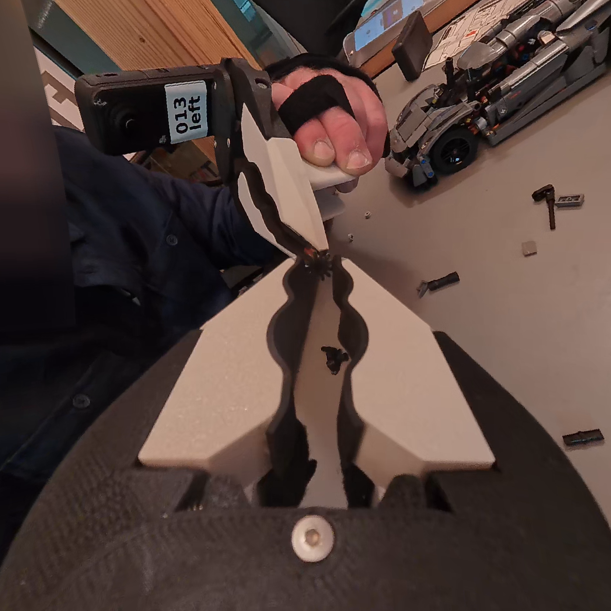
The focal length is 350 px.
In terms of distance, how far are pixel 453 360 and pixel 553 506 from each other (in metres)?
0.03

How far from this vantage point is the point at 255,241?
472mm

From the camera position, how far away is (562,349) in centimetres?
19.8

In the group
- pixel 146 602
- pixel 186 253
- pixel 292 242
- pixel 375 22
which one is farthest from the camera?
pixel 375 22

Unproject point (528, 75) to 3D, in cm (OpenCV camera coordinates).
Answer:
(19.4, -20.1, 29.4)

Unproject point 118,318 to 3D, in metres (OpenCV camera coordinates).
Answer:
(-0.178, 0.011, 0.342)

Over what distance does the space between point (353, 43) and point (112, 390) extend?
0.80 m

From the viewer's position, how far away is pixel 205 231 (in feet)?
1.63

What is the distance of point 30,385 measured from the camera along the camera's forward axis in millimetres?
275

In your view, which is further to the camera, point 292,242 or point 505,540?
point 292,242

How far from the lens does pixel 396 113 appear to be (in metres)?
0.54

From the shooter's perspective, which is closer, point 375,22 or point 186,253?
point 186,253

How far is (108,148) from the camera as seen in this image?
0.22 m

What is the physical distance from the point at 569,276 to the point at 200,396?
0.24 meters

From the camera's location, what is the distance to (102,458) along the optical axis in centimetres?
6.5

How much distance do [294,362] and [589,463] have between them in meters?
0.23

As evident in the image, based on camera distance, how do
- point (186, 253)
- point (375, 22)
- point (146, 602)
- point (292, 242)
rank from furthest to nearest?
1. point (375, 22)
2. point (186, 253)
3. point (292, 242)
4. point (146, 602)

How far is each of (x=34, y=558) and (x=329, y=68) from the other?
274 mm

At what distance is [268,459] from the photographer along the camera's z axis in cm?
7.3

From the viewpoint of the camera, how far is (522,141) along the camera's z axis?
1.044ft

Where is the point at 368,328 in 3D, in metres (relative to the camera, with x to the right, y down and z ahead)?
(0.017, 0.006, 0.095)

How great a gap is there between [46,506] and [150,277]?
0.37m
